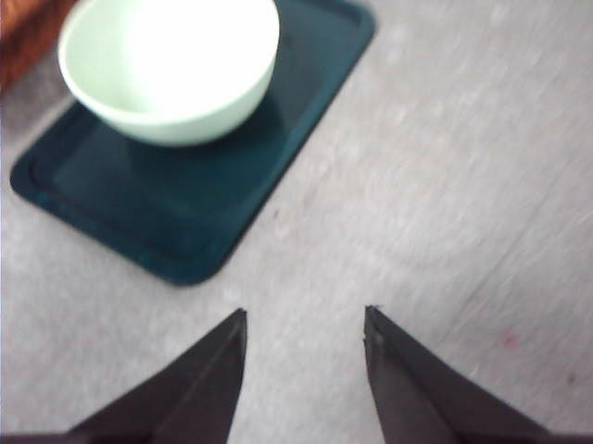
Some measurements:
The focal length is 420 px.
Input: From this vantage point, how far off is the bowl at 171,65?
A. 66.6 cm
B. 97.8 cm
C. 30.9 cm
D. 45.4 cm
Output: C. 30.9 cm
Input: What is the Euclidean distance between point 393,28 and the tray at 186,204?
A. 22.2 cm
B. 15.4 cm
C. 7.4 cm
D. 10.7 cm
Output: A. 22.2 cm
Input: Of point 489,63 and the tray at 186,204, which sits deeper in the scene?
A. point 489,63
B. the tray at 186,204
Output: A. point 489,63
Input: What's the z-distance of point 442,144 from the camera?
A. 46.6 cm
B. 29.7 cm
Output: B. 29.7 cm
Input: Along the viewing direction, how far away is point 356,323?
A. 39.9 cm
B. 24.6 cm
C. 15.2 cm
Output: B. 24.6 cm
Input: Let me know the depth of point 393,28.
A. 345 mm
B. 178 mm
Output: A. 345 mm
